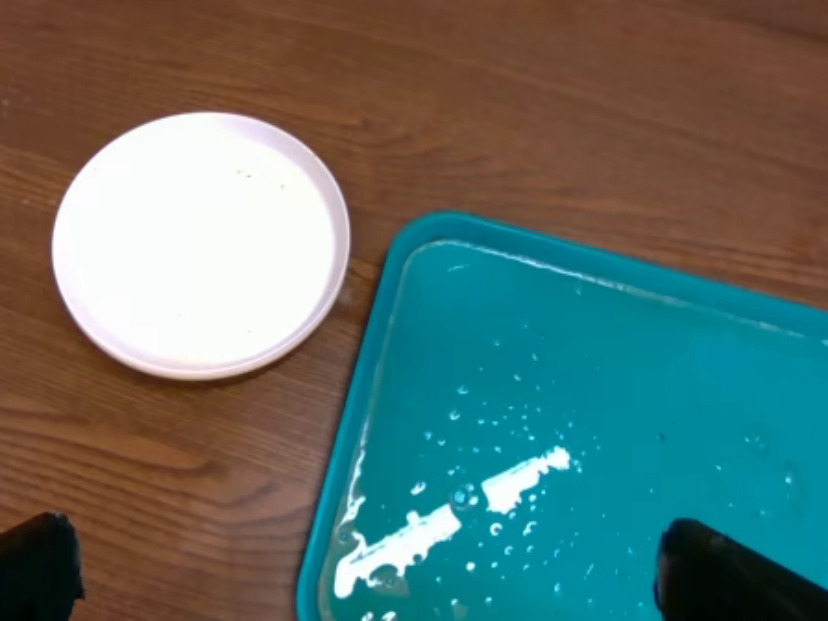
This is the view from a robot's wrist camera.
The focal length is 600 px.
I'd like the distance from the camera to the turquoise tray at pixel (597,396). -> About 39.3 cm
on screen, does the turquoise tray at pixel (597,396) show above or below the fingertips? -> Above
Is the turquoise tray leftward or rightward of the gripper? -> Right
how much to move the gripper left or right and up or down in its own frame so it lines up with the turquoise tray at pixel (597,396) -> 15.1 cm right / 13.8 cm down
